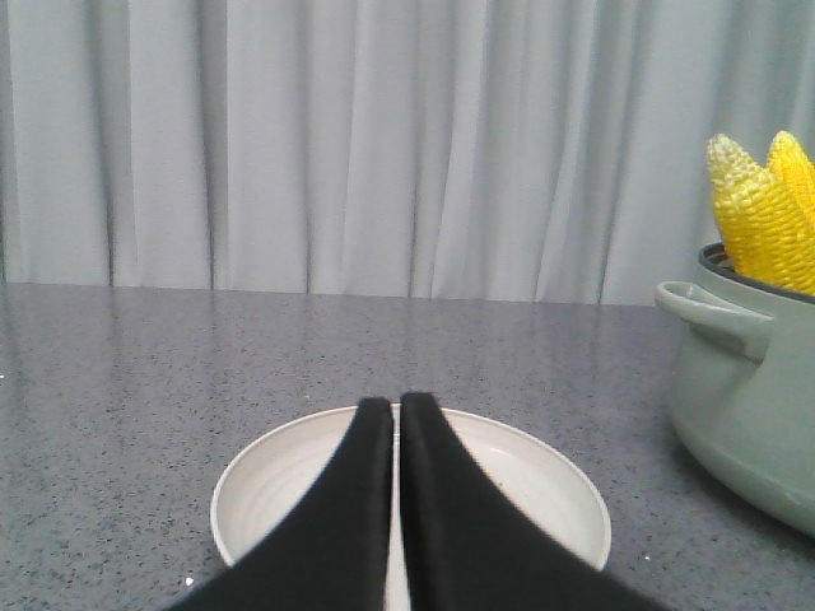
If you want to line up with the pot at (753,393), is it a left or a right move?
right
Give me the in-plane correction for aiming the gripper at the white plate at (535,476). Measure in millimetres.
83 to the right / 169 down
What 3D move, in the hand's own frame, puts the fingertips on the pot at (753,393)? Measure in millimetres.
192 to the right / 109 down / 187 forward
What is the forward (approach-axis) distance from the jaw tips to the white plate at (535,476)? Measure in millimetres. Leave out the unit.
195
